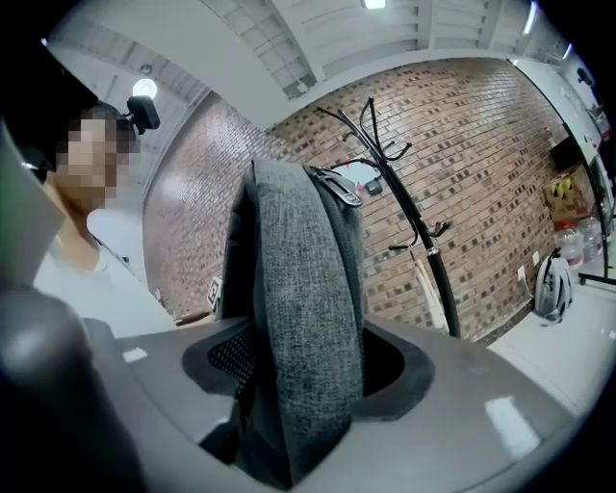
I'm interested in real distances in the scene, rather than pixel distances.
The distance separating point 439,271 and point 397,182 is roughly 357 millimeters.
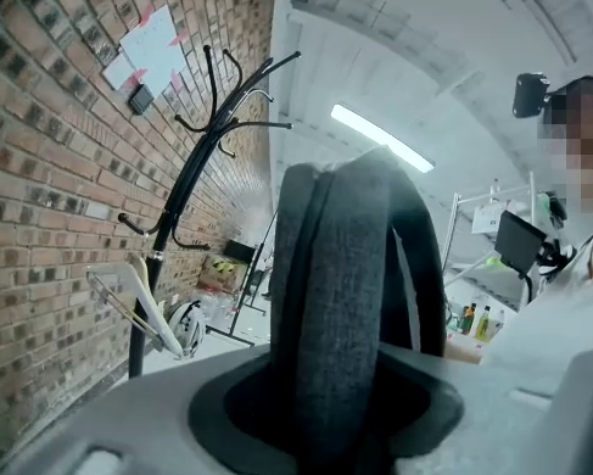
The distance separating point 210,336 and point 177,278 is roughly 807 millimeters.
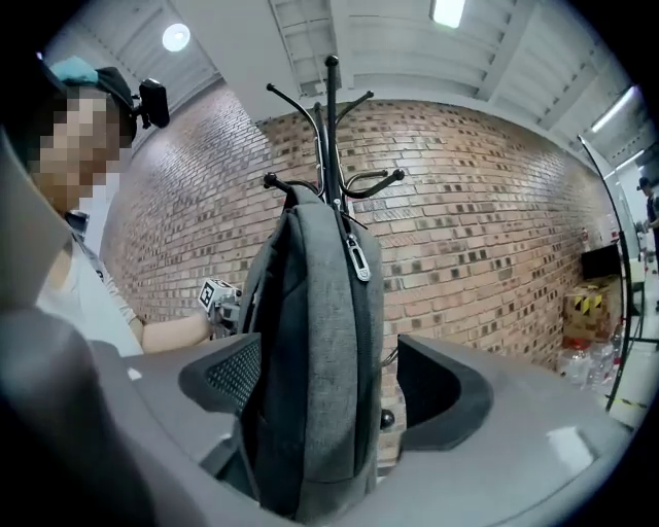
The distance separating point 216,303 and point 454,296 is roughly 854 millimeters.
